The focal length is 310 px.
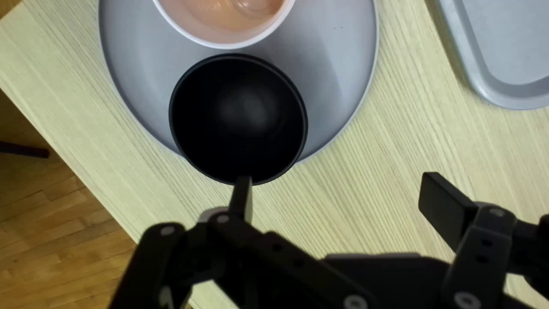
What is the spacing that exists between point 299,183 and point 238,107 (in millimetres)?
113

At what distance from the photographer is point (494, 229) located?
109 mm

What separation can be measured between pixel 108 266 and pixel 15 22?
1384 mm

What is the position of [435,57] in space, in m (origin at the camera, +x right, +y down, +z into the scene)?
(0.147, -0.089, 0.290)

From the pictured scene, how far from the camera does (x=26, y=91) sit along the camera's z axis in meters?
0.36

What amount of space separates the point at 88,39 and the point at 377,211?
1.190ft

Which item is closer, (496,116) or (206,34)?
(206,34)

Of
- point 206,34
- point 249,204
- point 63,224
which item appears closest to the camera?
point 249,204

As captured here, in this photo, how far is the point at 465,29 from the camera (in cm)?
26.9

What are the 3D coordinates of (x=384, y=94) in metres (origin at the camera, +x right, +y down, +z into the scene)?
(0.106, -0.059, 0.309)

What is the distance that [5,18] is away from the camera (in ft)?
1.08

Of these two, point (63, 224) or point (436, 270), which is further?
point (63, 224)

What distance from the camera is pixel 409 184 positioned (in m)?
0.34

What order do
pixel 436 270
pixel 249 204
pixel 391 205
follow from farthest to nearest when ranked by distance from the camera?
pixel 391 205, pixel 249 204, pixel 436 270

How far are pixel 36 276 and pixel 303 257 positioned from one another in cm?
194.9

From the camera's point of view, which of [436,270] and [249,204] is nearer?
[436,270]

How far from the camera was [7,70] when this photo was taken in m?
0.35

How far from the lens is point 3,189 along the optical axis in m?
1.34

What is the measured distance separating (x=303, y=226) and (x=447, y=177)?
0.551 ft

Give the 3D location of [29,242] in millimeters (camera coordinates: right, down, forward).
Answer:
(-1133, 402, 1446)

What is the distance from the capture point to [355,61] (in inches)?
11.65

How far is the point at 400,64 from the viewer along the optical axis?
0.30 meters

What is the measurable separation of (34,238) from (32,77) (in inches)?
56.68
